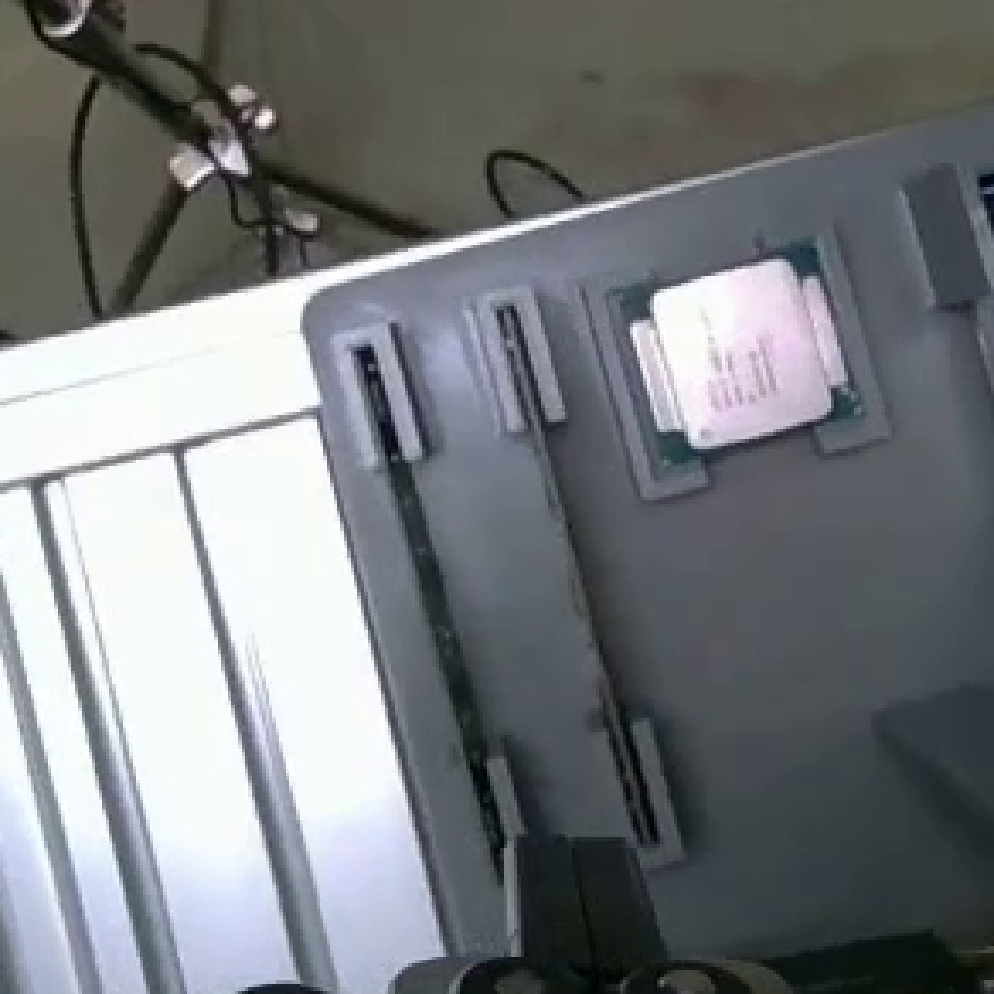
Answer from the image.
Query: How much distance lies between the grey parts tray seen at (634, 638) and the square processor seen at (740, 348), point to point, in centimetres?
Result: 7.9 centimetres
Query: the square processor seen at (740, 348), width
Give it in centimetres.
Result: 5.0 centimetres
